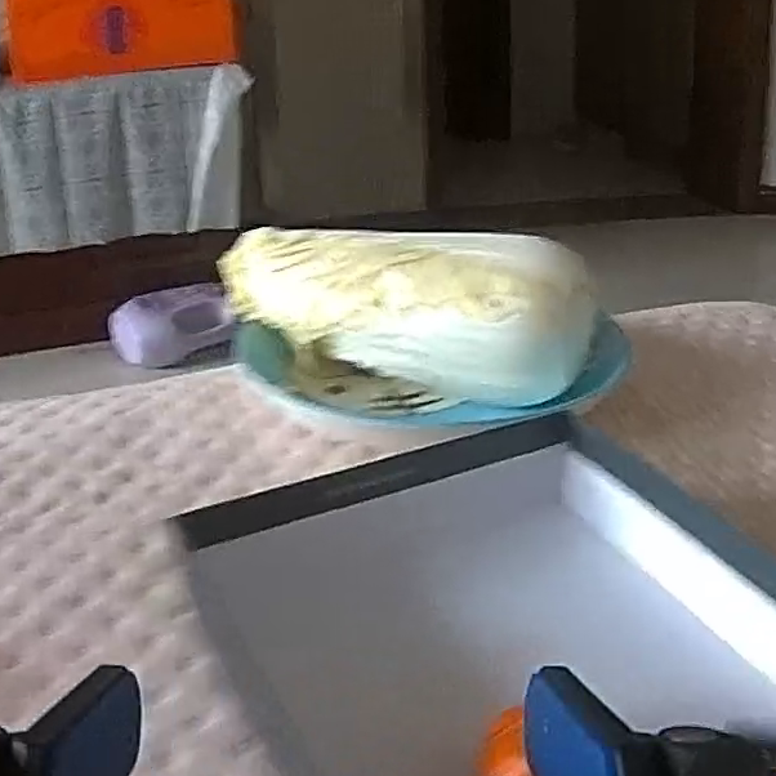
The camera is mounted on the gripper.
### When the blue plate at pixel x=261, y=348 is dragged toward the photo's centre, which side of it trails, left or right?
Left

### Would a gripper starting at the left edge of the image have less or more risk of hitting the blue plate at pixel x=261, y=348 than one at the right edge?
More

